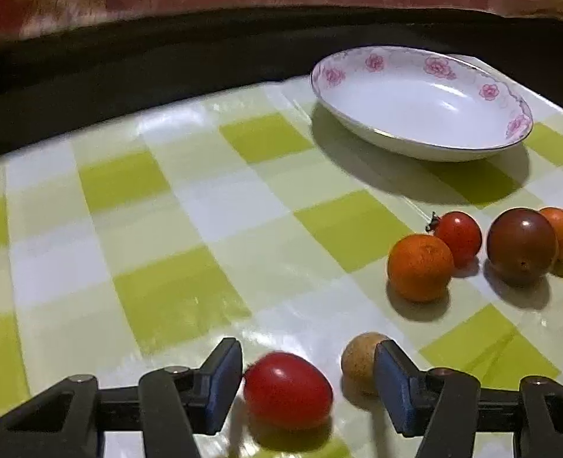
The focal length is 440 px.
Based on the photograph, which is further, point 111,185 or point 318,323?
point 111,185

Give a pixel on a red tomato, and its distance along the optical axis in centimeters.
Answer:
(287, 390), 15.2 centimeters

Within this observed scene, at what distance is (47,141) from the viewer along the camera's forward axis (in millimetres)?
329

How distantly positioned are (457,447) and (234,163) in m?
0.26

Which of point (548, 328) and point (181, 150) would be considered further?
point (181, 150)

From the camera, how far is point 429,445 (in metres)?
0.07

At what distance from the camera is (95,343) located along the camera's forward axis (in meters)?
0.19

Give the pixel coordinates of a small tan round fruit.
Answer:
(362, 360)

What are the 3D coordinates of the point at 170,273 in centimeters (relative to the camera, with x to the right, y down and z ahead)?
(-5.9, 2.3, 22.6)

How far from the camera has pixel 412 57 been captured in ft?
1.29

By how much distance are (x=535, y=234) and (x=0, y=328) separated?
0.29 meters

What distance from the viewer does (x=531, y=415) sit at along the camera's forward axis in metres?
0.07

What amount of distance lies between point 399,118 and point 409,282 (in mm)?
189

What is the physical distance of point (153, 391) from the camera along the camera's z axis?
90 mm

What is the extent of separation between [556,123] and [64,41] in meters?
0.46

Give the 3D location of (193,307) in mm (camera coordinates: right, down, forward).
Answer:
(-43, 38, 210)

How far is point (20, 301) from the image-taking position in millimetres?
204

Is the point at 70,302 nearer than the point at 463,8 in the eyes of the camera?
Yes

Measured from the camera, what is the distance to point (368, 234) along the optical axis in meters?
0.25
